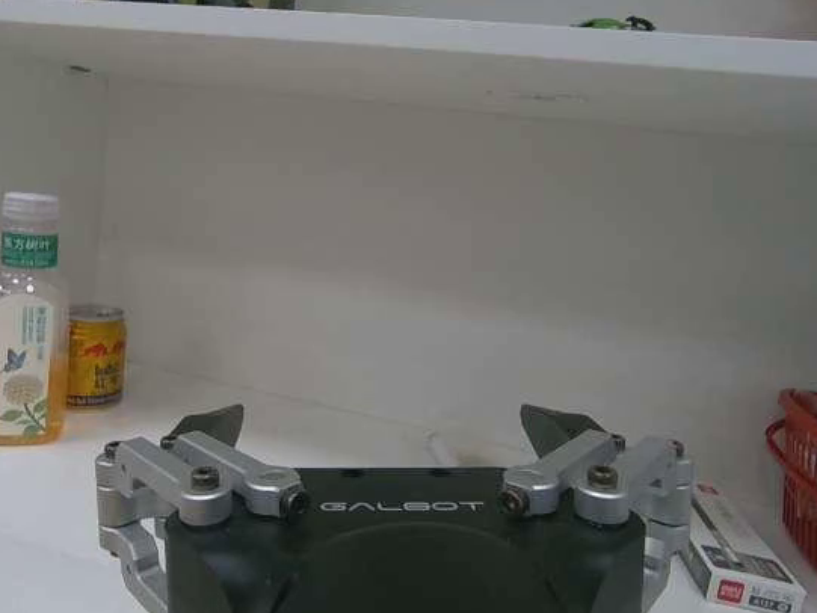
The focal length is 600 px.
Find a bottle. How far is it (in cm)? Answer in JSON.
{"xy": [26, 361], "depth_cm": 46.8}
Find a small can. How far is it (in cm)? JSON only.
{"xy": [97, 328], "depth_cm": 54.7}
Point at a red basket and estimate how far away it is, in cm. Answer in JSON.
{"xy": [805, 456], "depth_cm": 44.8}
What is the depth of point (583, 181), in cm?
55.1
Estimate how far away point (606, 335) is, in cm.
56.3
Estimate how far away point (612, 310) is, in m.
0.559
